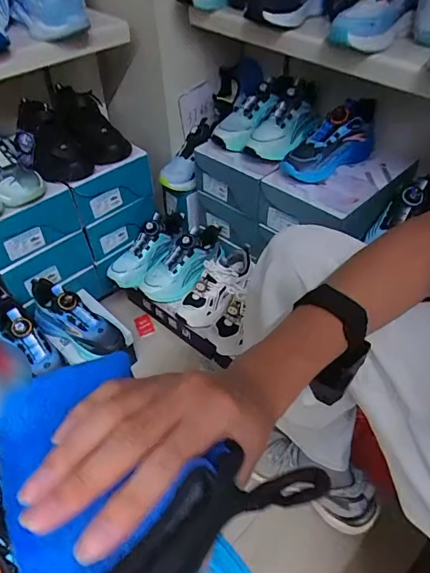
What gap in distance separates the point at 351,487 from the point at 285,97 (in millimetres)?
795

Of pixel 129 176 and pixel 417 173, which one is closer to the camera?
pixel 417 173

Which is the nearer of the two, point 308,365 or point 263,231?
point 308,365

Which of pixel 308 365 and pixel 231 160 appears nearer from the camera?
pixel 308 365

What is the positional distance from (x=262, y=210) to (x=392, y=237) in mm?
562

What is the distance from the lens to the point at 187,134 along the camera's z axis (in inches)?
45.98

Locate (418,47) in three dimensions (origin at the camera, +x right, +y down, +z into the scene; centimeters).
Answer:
(30.9, -36.2, 63.6)

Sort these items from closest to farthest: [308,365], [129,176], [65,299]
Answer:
[308,365] < [65,299] < [129,176]

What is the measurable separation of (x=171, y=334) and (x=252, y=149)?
0.510 metres

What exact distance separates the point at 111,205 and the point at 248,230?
34.0 centimetres

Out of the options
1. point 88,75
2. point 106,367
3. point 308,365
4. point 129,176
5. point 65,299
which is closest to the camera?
point 106,367

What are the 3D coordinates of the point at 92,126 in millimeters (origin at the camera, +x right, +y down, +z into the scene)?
(-274, -357, 939)

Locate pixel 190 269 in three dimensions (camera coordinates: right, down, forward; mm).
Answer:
(-61, -43, 1029)

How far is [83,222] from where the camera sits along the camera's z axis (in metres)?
0.999

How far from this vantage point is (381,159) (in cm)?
93.1

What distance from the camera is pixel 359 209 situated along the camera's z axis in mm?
820

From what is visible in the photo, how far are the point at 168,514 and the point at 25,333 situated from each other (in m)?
0.778

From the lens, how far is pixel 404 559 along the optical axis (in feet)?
2.473

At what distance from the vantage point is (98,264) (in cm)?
108.4

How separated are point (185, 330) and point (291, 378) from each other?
2.471ft

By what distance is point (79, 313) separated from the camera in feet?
2.959

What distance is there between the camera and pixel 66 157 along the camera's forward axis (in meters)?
0.922

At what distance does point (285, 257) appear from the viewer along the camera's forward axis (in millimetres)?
436
